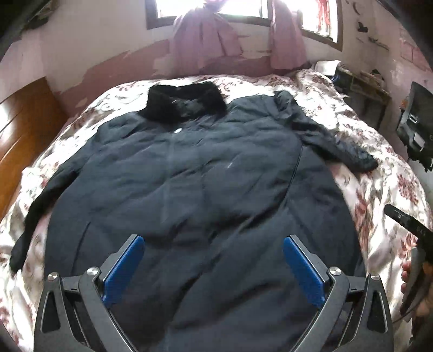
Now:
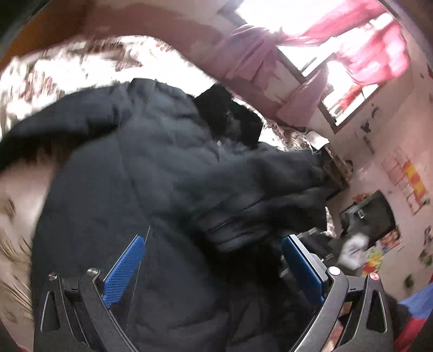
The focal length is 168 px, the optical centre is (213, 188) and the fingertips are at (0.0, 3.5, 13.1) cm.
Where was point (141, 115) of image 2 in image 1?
[95, 153]
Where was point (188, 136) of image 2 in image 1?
[134, 144]
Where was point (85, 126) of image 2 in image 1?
[60, 180]
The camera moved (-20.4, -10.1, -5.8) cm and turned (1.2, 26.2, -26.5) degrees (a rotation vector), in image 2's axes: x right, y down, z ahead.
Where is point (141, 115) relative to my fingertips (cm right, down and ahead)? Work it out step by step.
Match in image 1: (95, 153)
Lens distortion: too large to triangulate
Depth: about 23.5 cm
Right of the camera: about -11.6 cm
Down from the camera: about -11.8 cm
Offset = (right, down, depth) - fingertips = (-11.6, -11.8, 23.5) - (0.0, 3.5, 13.1) = (-11.6, -15.3, 10.4) cm
If I closed now, would that point be between the fingertips? no
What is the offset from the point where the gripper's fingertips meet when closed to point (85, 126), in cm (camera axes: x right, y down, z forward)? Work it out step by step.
Match in image 1: (60, 180)
Lens distortion: too large to triangulate
Depth: about 14.0 cm
Right of the camera: about -14.5 cm
Down from the camera: about -7.1 cm
Offset = (right, down, depth) - fingertips = (-14.5, -7.1, 14.0) - (0.0, 3.5, 13.1) = (-14.5, -10.6, 0.9) cm
If I closed now, would that point be between the fingertips? no
